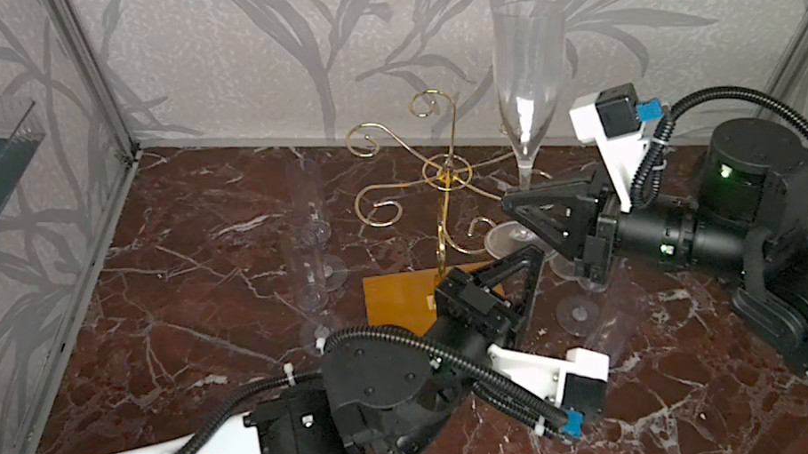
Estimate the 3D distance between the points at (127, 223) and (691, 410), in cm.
93.8
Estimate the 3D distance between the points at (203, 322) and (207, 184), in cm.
28.6
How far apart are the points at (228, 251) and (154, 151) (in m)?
0.30
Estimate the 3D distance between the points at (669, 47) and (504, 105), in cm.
73.2
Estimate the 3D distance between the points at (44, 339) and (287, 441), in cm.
72.5
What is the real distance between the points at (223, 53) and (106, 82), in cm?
21.5
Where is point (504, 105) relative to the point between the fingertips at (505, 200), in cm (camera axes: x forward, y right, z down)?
-5.1, -0.8, -7.7
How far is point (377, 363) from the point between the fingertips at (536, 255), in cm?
20.6
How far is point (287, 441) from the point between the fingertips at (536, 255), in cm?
25.5
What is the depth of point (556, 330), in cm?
99.0
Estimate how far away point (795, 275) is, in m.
0.45
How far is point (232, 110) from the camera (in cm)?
121.9
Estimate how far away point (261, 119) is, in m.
1.25
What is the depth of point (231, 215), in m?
1.13
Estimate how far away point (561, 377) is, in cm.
48.8
